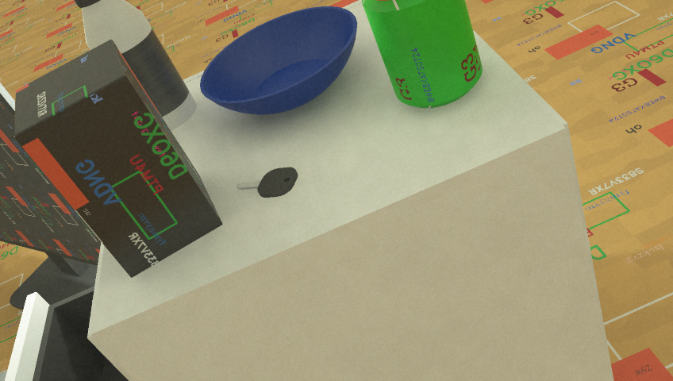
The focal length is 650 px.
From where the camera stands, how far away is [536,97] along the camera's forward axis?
0.411 m

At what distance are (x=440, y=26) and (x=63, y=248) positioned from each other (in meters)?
0.884

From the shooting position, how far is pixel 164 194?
0.403 m

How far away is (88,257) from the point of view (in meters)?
1.055

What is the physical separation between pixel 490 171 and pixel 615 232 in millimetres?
535

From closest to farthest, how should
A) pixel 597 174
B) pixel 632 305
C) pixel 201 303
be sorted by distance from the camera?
1. pixel 201 303
2. pixel 632 305
3. pixel 597 174

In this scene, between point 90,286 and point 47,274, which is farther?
point 47,274

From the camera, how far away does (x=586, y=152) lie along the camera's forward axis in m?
0.972

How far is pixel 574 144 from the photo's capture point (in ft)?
3.259

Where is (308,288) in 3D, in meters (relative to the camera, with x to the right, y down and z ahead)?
(-0.018, 0.061, 0.409)

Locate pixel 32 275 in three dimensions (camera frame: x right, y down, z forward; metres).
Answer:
(-0.583, 0.164, 1.251)

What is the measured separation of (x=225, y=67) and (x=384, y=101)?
0.157m

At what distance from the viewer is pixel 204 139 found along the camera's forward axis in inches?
20.78

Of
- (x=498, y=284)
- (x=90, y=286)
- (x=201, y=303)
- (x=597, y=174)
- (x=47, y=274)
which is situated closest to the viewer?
(x=201, y=303)

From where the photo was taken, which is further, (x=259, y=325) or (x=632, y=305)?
(x=632, y=305)

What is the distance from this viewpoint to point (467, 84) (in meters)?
0.430

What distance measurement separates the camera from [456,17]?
40.5 centimetres

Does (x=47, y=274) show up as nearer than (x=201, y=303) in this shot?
No

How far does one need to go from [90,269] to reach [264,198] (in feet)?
2.865

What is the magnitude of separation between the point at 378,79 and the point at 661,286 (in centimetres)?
47.8

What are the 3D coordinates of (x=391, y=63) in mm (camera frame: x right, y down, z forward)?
(36, -83, 428)

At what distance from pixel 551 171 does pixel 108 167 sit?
0.264 metres

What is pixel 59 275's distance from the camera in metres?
1.218
